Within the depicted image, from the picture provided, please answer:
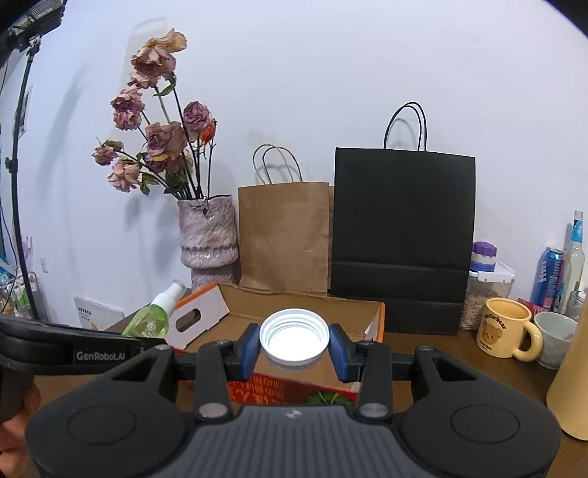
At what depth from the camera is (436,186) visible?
407mm

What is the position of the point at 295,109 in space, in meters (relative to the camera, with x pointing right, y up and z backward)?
(0.000, 0.348, -0.539)

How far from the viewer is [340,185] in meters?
0.460

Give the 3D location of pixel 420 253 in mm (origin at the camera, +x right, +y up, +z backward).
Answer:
(219, 21, -444)

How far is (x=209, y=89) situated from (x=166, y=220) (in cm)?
38.6

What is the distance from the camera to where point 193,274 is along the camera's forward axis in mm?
601

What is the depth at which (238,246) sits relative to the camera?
0.625 meters

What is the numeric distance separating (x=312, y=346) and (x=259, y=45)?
0.695 m

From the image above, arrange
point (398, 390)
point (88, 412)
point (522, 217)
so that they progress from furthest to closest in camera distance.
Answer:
1. point (522, 217)
2. point (398, 390)
3. point (88, 412)

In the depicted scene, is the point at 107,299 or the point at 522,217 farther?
the point at 107,299

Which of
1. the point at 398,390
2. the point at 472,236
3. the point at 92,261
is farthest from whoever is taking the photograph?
the point at 92,261

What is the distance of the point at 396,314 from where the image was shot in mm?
480

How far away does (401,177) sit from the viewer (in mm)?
425

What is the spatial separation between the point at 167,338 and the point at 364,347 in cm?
38.9

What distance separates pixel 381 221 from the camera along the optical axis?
0.454 m

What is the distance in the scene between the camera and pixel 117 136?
0.693 metres

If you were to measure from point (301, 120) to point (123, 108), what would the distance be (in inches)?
14.90

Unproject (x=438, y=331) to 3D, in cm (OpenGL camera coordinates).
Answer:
(27.2, -12.5, -46.0)

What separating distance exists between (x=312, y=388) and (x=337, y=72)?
0.600 m

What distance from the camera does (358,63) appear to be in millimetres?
466

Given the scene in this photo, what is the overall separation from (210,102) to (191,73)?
0.126 m

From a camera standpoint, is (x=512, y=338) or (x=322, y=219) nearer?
(x=512, y=338)

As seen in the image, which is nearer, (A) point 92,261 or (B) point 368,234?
(B) point 368,234
